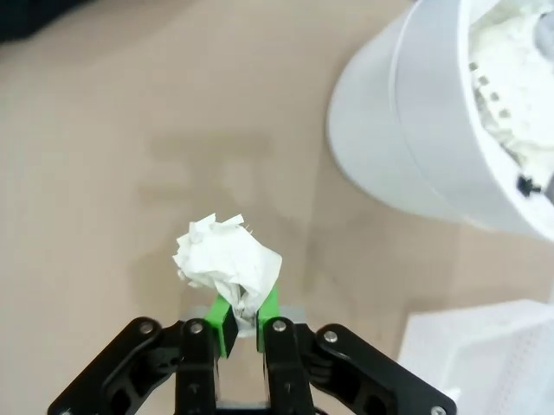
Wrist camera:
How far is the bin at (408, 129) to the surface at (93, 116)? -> 19.4 cm
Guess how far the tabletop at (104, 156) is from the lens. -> 18.7 cm
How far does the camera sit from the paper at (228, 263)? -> 11.8 cm
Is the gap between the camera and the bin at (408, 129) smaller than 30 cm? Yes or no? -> yes
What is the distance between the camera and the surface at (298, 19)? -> 20.1 cm
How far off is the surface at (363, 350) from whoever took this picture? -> 9.2 cm
